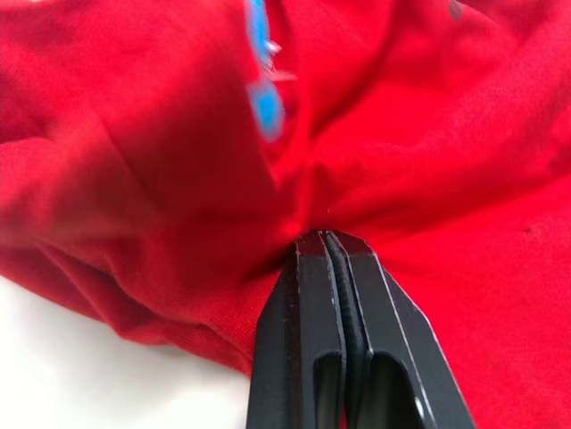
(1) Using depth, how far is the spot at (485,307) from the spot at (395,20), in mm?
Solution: About 86 mm apart.
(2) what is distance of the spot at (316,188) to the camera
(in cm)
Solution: Approximately 9.2 cm.
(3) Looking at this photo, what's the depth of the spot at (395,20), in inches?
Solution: The spot at (395,20) sits about 4.1 in away.
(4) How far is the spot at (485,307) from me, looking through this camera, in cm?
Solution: 9.2 cm from the camera.
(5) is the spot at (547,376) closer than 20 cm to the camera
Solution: Yes
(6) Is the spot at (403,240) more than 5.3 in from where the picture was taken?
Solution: No
